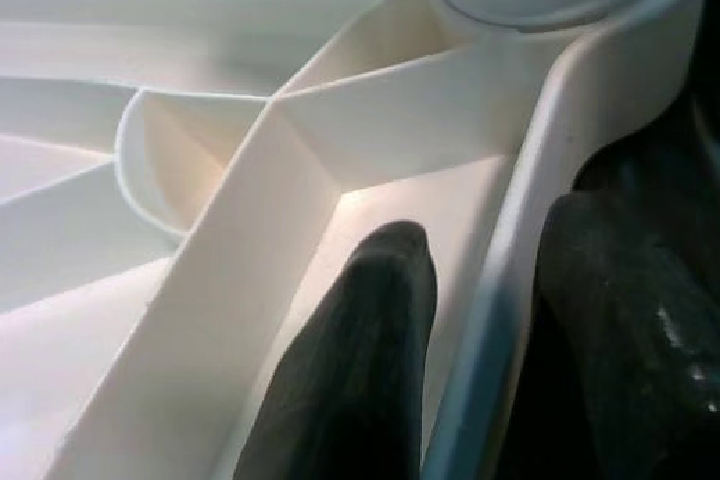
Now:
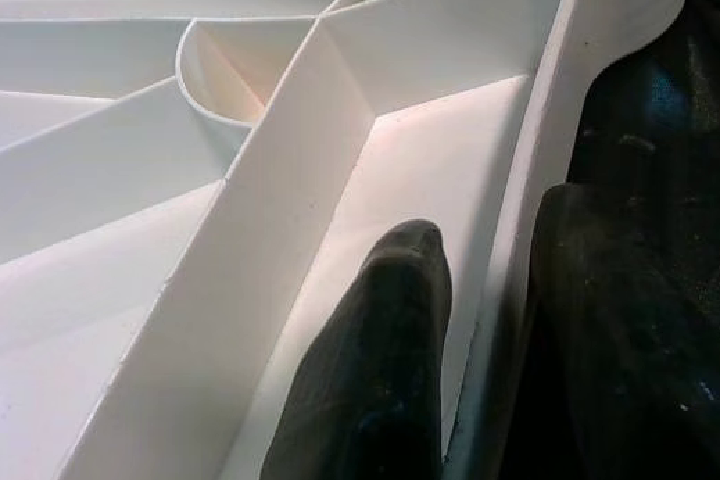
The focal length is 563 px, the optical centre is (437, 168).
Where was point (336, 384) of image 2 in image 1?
on the gripper
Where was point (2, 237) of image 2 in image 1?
out of view
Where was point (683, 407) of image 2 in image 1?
on the gripper
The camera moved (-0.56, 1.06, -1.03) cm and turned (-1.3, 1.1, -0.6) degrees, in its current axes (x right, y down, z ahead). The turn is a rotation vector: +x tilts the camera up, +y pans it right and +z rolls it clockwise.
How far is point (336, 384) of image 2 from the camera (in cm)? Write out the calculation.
Same point in image 1: it moves with the camera, so can't triangulate
Depth ≈ 5.9 cm
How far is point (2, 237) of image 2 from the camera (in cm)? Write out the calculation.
Same point in image 1: out of view, so can't triangulate
Depth ≈ 16.9 cm
